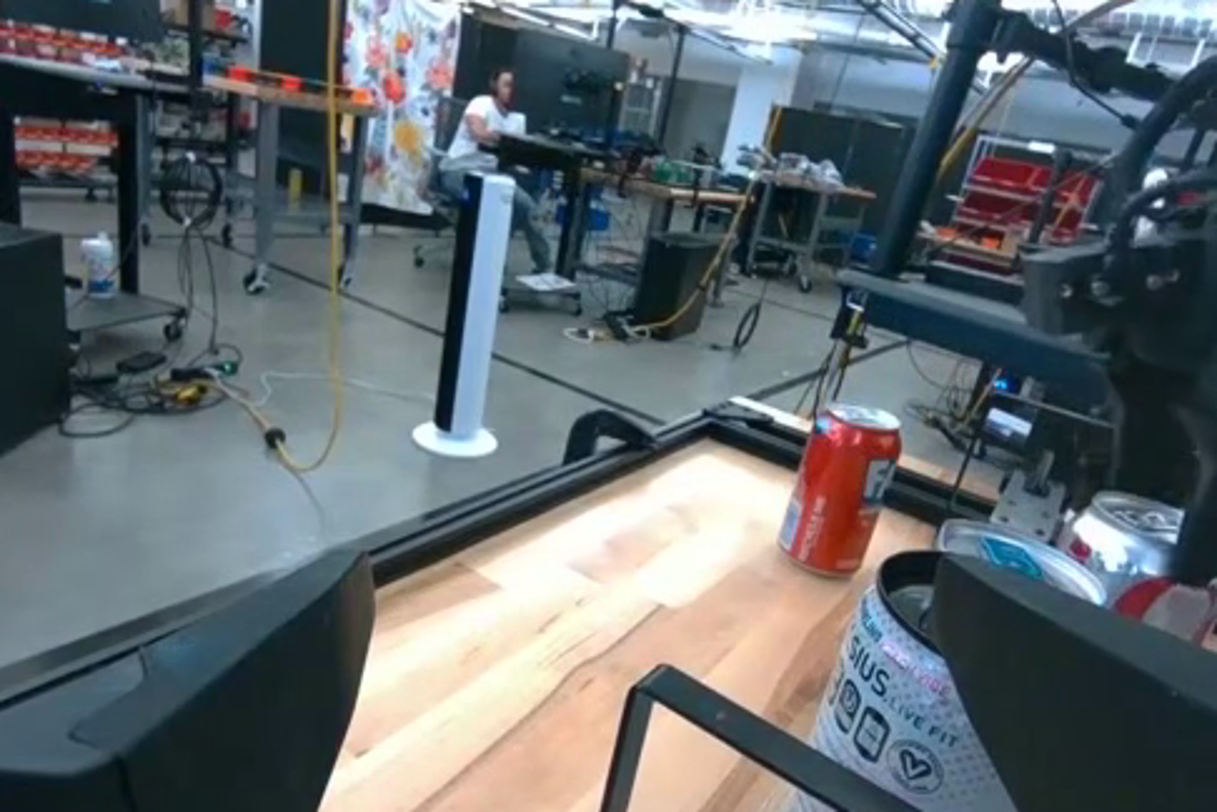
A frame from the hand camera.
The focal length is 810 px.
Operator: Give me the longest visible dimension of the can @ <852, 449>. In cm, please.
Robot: Probably 12.7 centimeters.
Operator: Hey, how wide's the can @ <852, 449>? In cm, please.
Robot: 6.3 centimeters, roughly.
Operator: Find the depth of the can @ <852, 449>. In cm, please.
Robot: About 58.4 centimeters from the camera.
